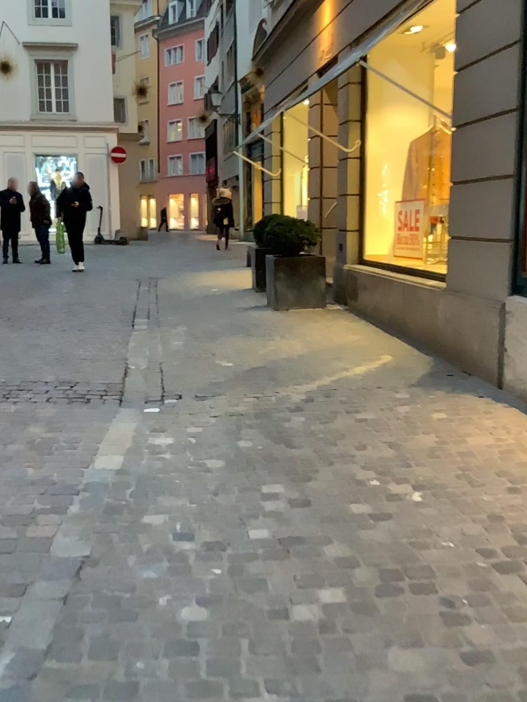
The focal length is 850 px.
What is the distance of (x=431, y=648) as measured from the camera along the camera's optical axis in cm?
237

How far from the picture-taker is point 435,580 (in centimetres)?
278

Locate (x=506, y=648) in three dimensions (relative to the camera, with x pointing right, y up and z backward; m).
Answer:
(0.67, -0.82, -2.36)

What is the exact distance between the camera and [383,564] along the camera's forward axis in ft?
9.53

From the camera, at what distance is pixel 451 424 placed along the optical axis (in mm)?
4609

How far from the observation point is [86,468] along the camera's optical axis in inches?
154

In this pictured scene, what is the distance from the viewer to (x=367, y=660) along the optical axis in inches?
91.0

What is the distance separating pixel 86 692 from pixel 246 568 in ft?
2.71

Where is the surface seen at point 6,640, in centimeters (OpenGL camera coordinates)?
(-72, -82, -241)

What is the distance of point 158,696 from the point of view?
2.14 m

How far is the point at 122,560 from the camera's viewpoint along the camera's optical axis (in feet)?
9.65

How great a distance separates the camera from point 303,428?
4572mm

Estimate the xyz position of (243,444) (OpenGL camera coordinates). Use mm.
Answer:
(-103, -474, -4310)
